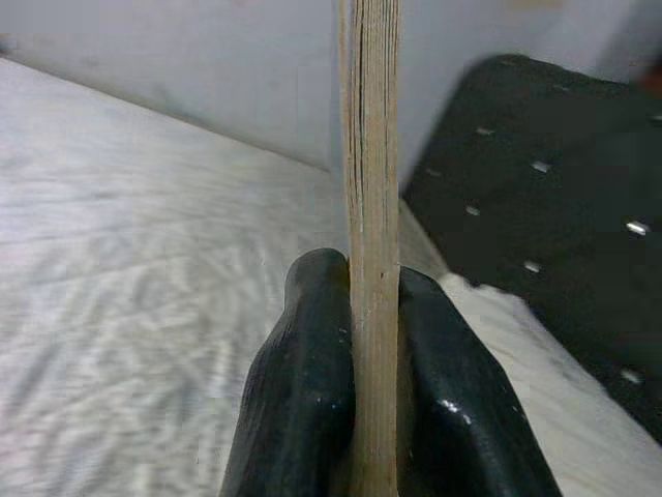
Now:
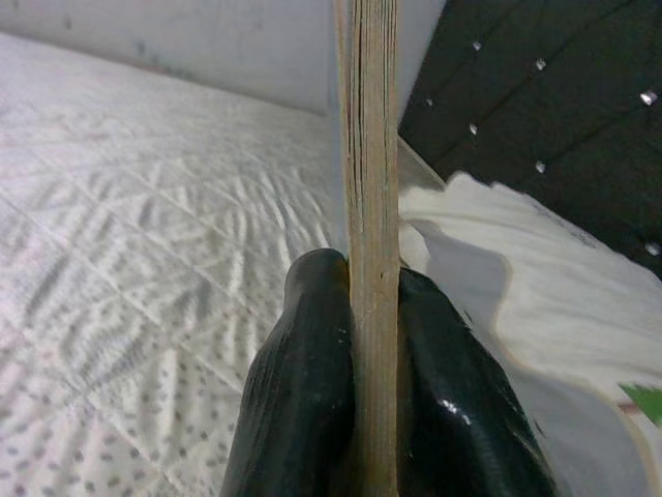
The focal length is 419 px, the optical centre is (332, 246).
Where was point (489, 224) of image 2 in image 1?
hidden
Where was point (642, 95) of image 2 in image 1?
[631, 223]
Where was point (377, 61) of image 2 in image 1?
moved
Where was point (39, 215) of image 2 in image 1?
[33, 292]
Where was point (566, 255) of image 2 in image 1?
[540, 388]
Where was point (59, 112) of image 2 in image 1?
[70, 164]
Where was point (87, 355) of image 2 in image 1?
[55, 469]
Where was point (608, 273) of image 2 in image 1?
[579, 416]
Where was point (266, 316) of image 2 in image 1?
hidden
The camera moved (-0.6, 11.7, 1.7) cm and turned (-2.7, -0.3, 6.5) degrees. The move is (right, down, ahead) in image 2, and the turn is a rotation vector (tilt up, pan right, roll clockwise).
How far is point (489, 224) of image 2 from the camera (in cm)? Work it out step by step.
Same point in image 1: hidden, so can't triangulate
Depth ≈ 60.3 cm
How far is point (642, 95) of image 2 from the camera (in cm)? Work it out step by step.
Same point in image 1: (631, 223)
Lens distortion: small
Without the rotation = (631, 223) rotated by (2.7, 0.3, -6.5) degrees = (630, 169)
Shift in y = 169 − 95 = 74 px
Pixels from centre = 169 − 246 = -77 px
Depth = (focal length × move down − pixels from centre × move ahead) ÷ shift = (419 × 11.7 − (-77) × 1.7) ÷ 74 = (4902.3 − (-130.9)) ÷ 74 = 5033.2 ÷ 74 = 68.0 cm
